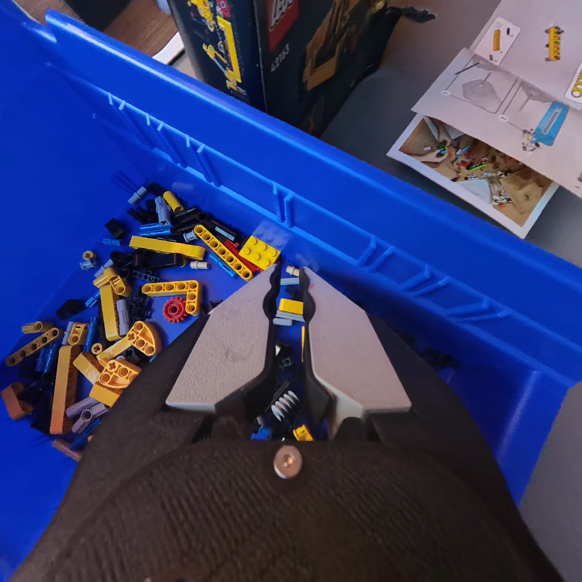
The spot at (x=483, y=346) — depth? A rough figure will do. Write numbers in words.
Twelve centimetres
Report the depth value at the spot at (x=488, y=326). A rough figure will do. Write numbers in words.
Ten centimetres
Estimate the camera's range to the dark Lego box at (x=283, y=53). A rough figure will do. Write numbers in words.
Ten centimetres
Need depth of the blue bin at (x=330, y=220) from the camera. A rough figure will do. Write numbers in words.
Ten centimetres
What's the range from the camera to the spot at (x=40, y=2)? A rough figure will do. Write numbers in words.
Eleven centimetres
What is the direct line distance between the spot at (x=25, y=306) and the blue bin at (x=330, y=220)? A rough figure will do. Write numbers in words.
Twenty-one centimetres
I'm trying to tell which is farther from the camera, the spot at (x=256, y=136) or the spot at (x=25, y=306).
The spot at (x=25, y=306)
Camera-to-spot at (x=227, y=16) range? A rough figure will do. Write numbers in words.
Eight centimetres
